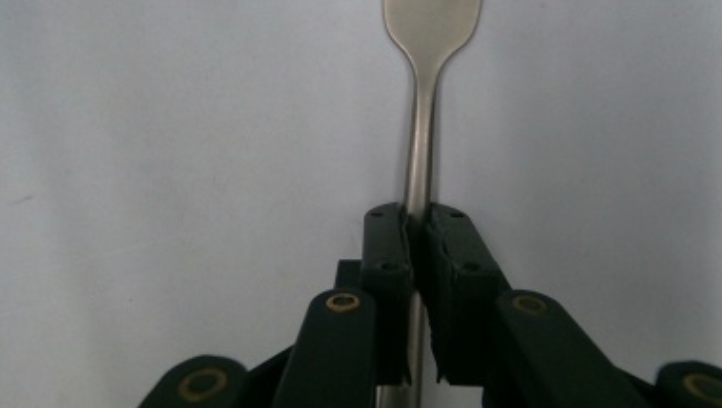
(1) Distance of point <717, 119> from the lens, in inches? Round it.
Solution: 4 inches
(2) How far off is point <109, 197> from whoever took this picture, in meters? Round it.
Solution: 0.11 meters
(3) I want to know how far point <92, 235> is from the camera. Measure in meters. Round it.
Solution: 0.11 meters
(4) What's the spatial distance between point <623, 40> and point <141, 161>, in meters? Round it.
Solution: 0.12 meters
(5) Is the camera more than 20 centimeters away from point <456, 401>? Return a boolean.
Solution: false
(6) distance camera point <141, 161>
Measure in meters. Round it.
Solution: 0.11 meters
